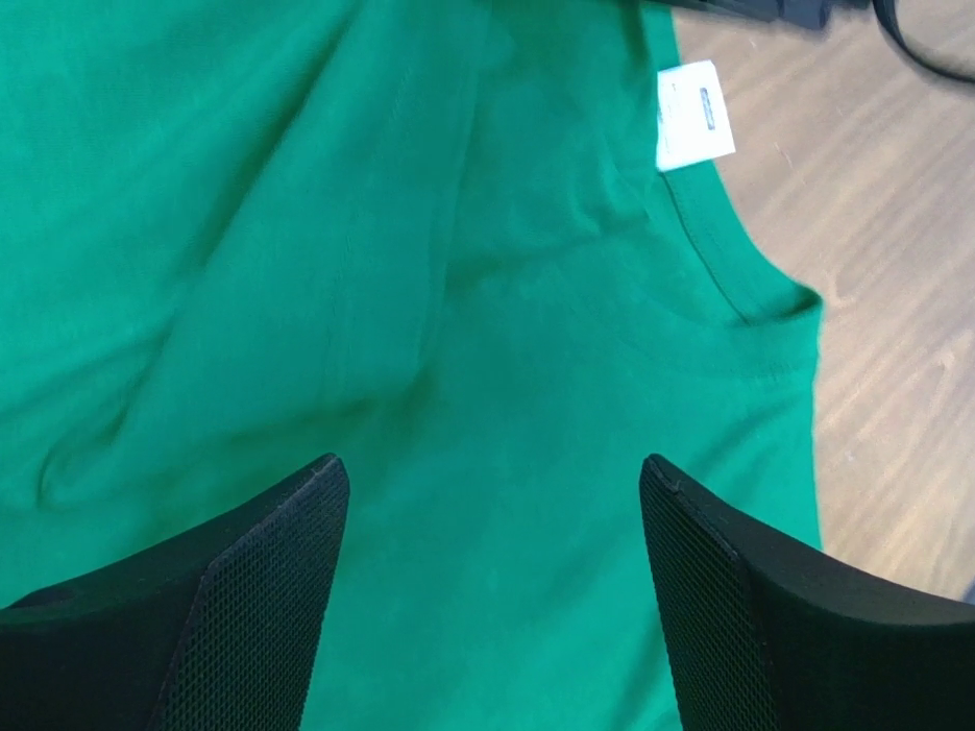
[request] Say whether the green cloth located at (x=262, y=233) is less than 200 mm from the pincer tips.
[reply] Yes.
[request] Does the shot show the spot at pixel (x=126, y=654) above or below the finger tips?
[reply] Below.
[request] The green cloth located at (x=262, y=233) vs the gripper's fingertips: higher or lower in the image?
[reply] Higher.
